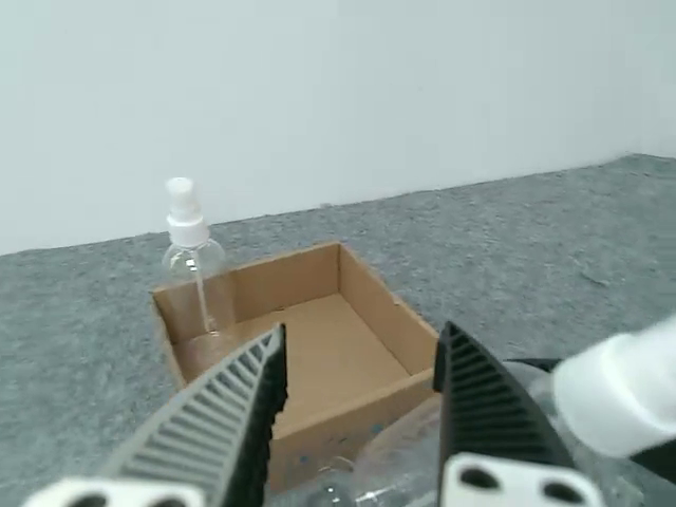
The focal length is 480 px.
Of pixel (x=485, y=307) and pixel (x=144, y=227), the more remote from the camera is pixel (x=144, y=227).
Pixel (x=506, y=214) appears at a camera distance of 57.3 cm.
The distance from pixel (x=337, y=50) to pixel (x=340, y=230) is 18.9 cm.
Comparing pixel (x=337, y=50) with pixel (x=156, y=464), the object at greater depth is pixel (x=337, y=50).
